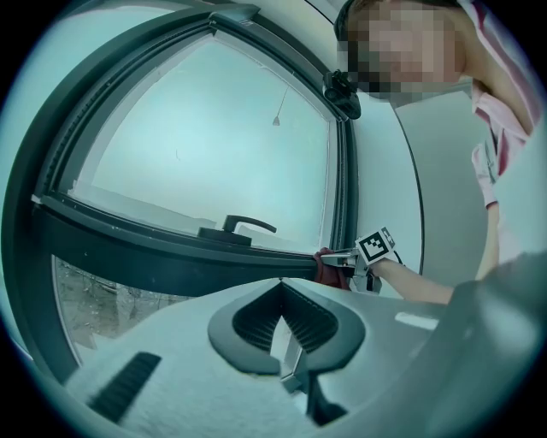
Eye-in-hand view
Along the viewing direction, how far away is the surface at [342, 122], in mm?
The z-distance from the camera to the surface at [342, 122] is 580 mm.
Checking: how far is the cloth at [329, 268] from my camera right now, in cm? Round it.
The depth of the cloth at [329, 268] is 34 cm.
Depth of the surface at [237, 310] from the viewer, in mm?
From the lens, the surface at [237, 310] is about 62 mm away.
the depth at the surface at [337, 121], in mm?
The surface at [337, 121] sits 588 mm from the camera.
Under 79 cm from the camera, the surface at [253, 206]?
Yes.
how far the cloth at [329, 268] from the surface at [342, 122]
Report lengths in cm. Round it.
The vector from the cloth at [329, 268] to the surface at [342, 122] has a length of 74 cm.
